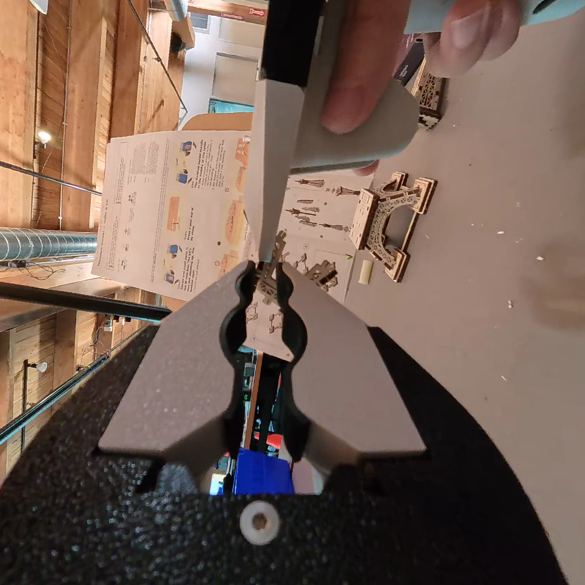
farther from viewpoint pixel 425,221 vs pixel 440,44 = Pixel 425,221.
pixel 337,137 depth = 0.12 m.
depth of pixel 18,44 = 2.62 m.
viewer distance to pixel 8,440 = 3.15 m.
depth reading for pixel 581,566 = 0.12 m.
